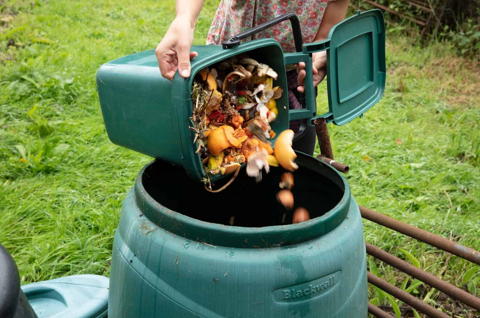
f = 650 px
(1) What does the green plastic lid at 353,64 measure across? (in m) Use a full sentence.
Solution: Edge to edge, the green plastic lid at 353,64 spans 0.22 meters.
(2) how big is the orange peel at 285,150 lengthwise
(in m) Use a full sentence.
Solution: The actual length of the orange peel at 285,150 is close to 0.07 meters.
(3) Work out how far the orange peel at 285,150 is from the green plastic lid at 353,64. (in m) Use a full sentence.
Solution: The 3D distance between the orange peel at 285,150 and the green plastic lid at 353,64 comes to 0.28 meters.
